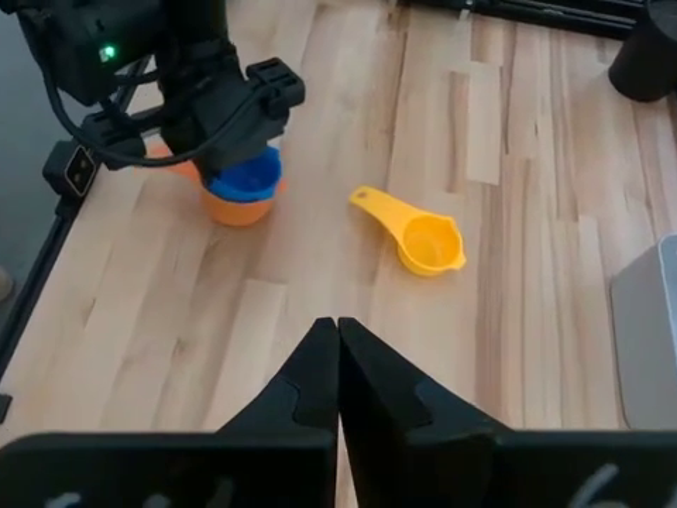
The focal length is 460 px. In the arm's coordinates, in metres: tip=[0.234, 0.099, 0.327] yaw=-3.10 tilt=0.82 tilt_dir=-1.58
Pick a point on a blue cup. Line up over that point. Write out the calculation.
Blue cup: pixel (246, 184)
Where the gripper would land: (287, 442)
Error right in the picture ~ -0.045 m
Error up in the picture ~ 0.237 m
Picture right, in the arm's axes = (cos(yaw), sin(yaw)) = (cos(-3.10), sin(-3.10)) = (-0.999, -0.042)
Picture up, in the arm's axes = (-sin(yaw), cos(yaw)) = (0.042, -0.999)
Move = error right * picture right + error up * picture up = -0.045 * (-0.999, -0.042) + 0.237 * (0.042, -0.999) = (0.055, -0.235) m
Goal = tip + move = (0.234, 0.099) + (0.055, -0.235) = (0.289, -0.136) m
Length of the move = sqrt(0.055**2 + (-0.235)**2) = 0.241 m
Lined up already (within 0.02 m)? 0.241 >= 0.02, so no
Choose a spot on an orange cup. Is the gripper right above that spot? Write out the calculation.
Orange cup: pixel (233, 213)
Where the gripper would land: (287, 442)
Error right in the picture ~ -0.058 m
Error up in the picture ~ 0.218 m
Picture right, in the arm's axes = (cos(yaw), sin(yaw)) = (cos(-3.10), sin(-3.10)) = (-0.999, -0.042)
Picture up, in the arm's axes = (-sin(yaw), cos(yaw)) = (0.042, -0.999)
Move = error right * picture right + error up * picture up = -0.058 * (-0.999, -0.042) + 0.218 * (0.042, -0.999) = (0.067, -0.215) m
Goal = tip + move = (0.234, 0.099) + (0.067, -0.215) = (0.301, -0.116) m
Length of the move = sqrt(0.067**2 + (-0.215)**2) = 0.225 m
Lined up (within 0.02 m)? 0.225 >= 0.02, so no
